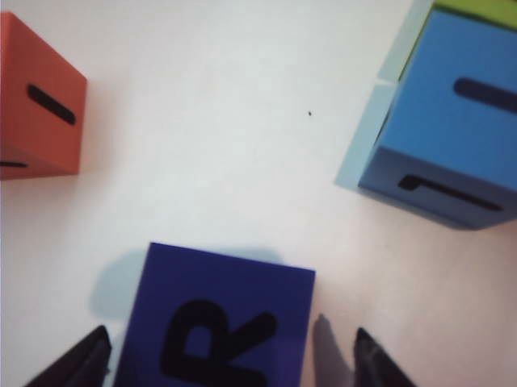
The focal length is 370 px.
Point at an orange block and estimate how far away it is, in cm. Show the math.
Position in the image: (44, 90)
Opposite edges: (43, 40), (43, 176)
Size in the image = 176 - 40 = 136 px
Actual size ~ 5.9 cm
Distance from the camera = focal length * actual size / size in the image = 370 * 5.9 / 136 = 16.1 cm
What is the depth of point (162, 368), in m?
0.10
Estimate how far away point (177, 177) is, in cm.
16.9
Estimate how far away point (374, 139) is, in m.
0.16
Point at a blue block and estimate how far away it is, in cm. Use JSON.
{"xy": [444, 155], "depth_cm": 10.9}
